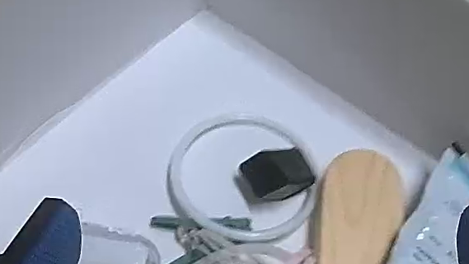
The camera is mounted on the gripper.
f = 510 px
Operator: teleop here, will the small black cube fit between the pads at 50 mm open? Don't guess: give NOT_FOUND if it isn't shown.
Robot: Yep
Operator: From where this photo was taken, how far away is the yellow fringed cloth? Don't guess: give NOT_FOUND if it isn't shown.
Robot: NOT_FOUND
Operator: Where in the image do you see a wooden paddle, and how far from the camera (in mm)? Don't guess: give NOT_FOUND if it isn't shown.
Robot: 358,228, 241 mm
